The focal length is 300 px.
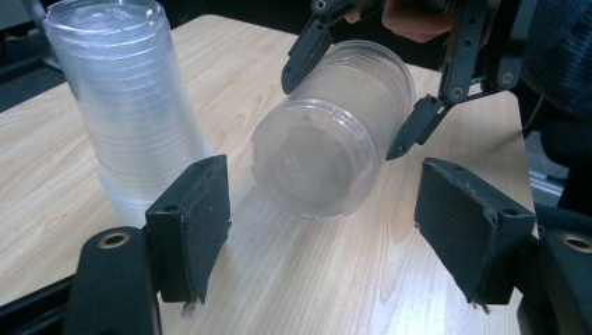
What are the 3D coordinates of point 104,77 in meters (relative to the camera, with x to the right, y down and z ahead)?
(-0.084, -0.040, 0.133)

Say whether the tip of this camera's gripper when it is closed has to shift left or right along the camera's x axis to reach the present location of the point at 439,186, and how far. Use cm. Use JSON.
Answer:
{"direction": "right", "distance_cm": 3.3}

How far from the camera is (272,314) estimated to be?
0.220 m

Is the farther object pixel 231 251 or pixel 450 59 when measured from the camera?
pixel 231 251

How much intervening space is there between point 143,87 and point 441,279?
0.840ft

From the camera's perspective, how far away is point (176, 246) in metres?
0.070

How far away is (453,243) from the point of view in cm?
8.4

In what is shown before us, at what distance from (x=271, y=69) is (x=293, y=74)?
1.130ft

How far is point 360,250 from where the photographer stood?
0.862 feet

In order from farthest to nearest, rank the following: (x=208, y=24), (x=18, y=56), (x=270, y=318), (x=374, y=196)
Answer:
(x=18, y=56) > (x=208, y=24) > (x=374, y=196) > (x=270, y=318)

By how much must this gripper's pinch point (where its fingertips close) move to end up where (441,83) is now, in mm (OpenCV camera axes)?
(64, -49, 39)

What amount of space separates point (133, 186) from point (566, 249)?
182 mm

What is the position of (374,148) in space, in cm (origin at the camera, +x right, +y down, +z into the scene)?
(3.0, -0.7, 11.3)

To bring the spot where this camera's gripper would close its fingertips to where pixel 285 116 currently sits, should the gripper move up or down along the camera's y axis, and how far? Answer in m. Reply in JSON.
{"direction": "up", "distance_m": 0.025}

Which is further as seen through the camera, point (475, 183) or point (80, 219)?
point (80, 219)

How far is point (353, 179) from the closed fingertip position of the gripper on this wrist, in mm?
12

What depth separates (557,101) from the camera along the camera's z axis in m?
0.243

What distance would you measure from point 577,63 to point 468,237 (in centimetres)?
23.1

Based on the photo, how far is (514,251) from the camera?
0.227ft

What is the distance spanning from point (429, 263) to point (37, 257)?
0.321m

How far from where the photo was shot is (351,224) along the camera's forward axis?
28.2 cm

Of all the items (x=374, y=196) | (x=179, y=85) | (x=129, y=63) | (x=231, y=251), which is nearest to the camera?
(x=129, y=63)

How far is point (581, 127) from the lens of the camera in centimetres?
37.5

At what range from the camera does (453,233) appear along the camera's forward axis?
84mm

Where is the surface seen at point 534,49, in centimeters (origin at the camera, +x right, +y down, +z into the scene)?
(17.6, -8.6, 22.0)

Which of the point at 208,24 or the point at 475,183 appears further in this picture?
the point at 208,24

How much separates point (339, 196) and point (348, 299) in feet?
0.483
